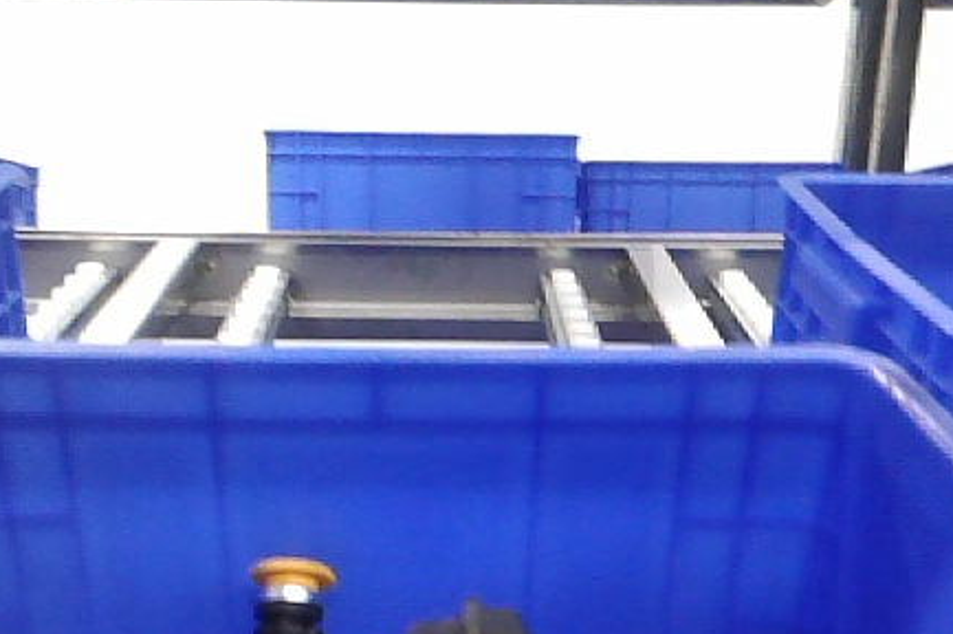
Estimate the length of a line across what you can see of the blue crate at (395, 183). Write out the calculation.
True size ≈ 31.2 cm
Opposite edges: (269, 181), (575, 181)
Size in pixels = 575 − 269 = 306 px
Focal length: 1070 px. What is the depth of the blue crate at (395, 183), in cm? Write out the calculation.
Depth = focal length × true size ÷ size in pixels = 1070 × 31.2 ÷ 306 = 109.1 cm
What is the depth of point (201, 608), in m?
0.472
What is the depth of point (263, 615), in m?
0.438
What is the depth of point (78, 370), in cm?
42.6
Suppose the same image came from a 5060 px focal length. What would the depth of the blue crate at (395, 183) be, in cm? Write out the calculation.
Depth = focal length × true size ÷ size in pixels = 5060 × 31.2 ÷ 306 = 515.9 cm
